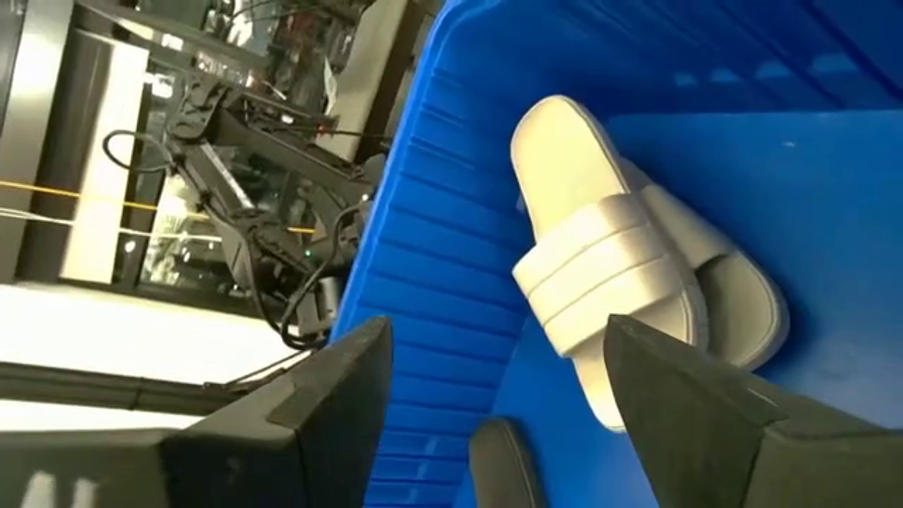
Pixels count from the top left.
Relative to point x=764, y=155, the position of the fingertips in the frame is lower.
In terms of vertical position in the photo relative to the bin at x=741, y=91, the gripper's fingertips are further down.
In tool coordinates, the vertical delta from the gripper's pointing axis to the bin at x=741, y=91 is 5.1 cm up.
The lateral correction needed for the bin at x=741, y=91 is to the right.
